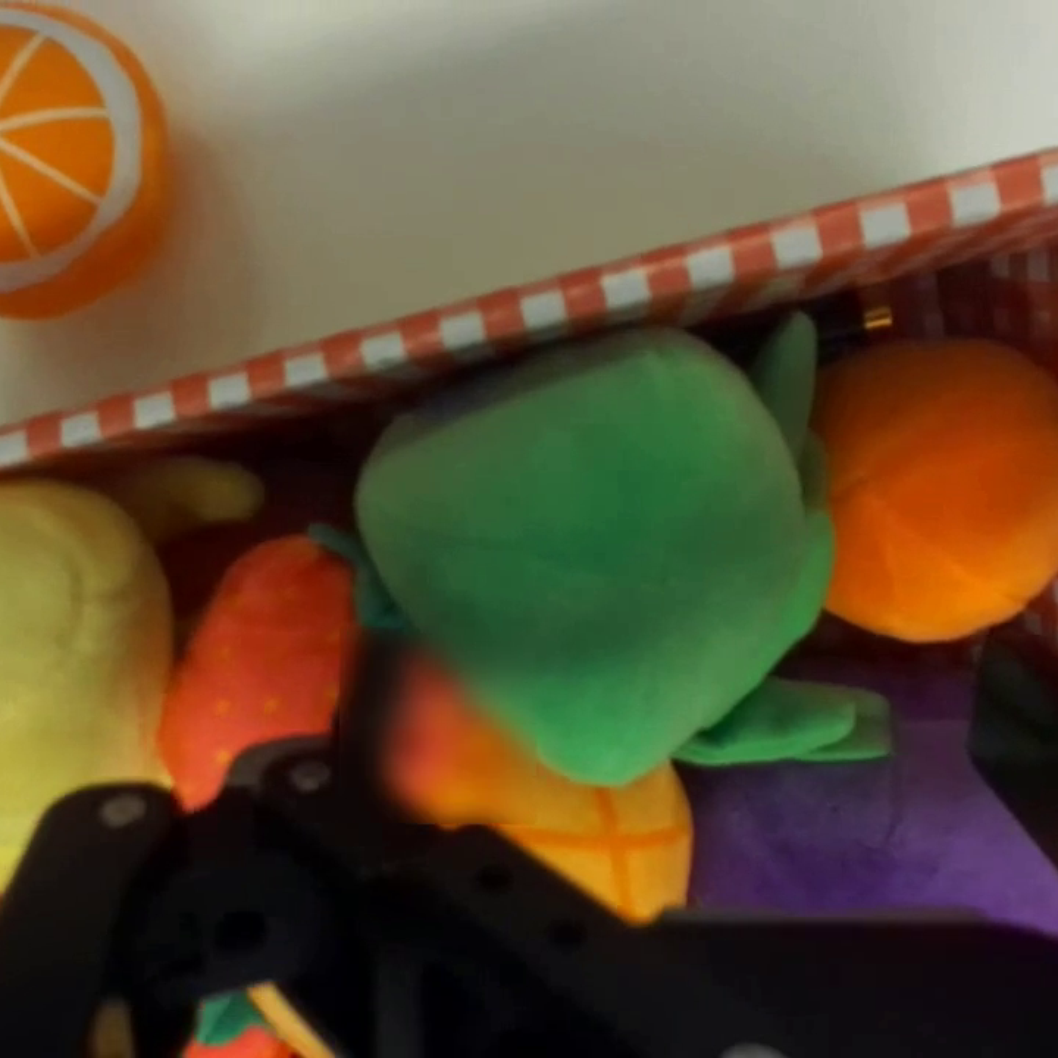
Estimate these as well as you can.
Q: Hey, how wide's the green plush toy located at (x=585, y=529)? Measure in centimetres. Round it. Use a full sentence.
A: The real width of the green plush toy located at (x=585, y=529) is roughly 6 centimeters.
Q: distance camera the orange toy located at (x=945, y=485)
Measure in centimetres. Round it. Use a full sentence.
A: The distance from the camera to the orange toy located at (x=945, y=485) is 18 centimeters.
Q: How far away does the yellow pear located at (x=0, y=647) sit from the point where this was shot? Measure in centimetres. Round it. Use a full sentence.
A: Along the camera's viewing axis, the yellow pear located at (x=0, y=647) is 15 centimeters out.
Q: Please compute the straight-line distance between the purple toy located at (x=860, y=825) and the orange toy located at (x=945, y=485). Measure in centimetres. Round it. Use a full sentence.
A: The segment joining the purple toy located at (x=860, y=825) and the orange toy located at (x=945, y=485) has a length of 6 centimeters.
